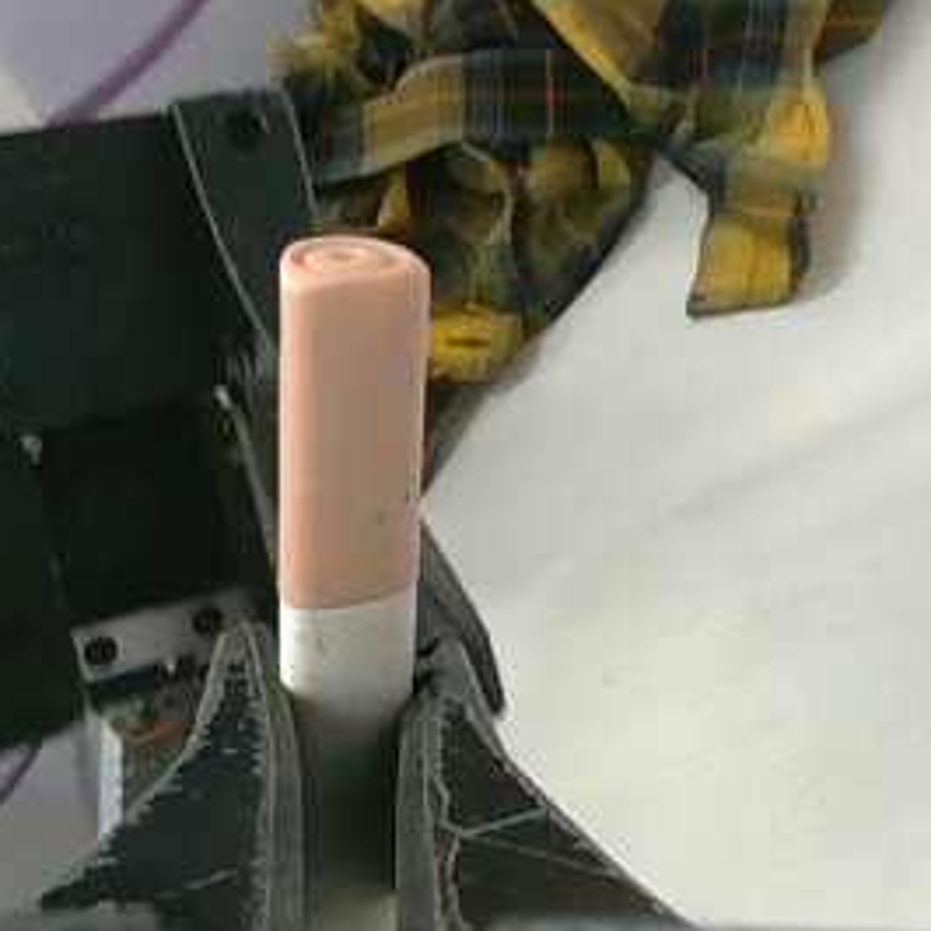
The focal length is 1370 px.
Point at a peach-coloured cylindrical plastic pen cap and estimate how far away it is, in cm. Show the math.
Location: (358, 295)
Opposite edges: (350, 608), (355, 240)
Apparent span = √((355 - 350)² + (608 - 240)²) = 368 px
Physical span ≈ 3.1 cm
Depth = focal length × physical span / apparent span = 1370 × 3.1 / 368 = 11.5 cm
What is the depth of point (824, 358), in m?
0.518
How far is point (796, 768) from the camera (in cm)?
42.7
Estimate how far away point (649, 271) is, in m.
0.601
